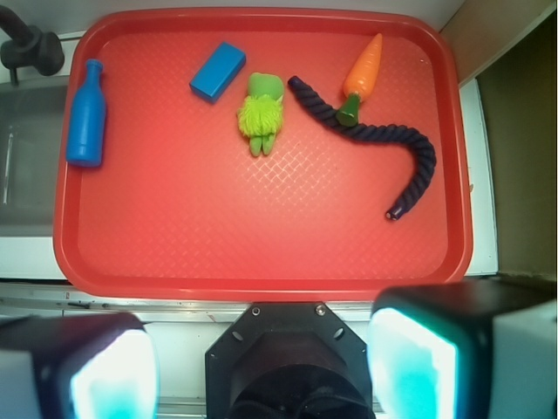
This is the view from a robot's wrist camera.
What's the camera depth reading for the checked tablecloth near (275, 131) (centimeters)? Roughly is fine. Checked tablecloth not visible.
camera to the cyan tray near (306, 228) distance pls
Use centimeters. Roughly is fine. Not in the image.
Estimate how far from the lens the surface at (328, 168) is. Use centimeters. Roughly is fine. 30 centimetres.
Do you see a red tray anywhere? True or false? True.
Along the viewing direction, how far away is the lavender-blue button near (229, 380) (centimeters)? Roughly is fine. Lavender-blue button not found.
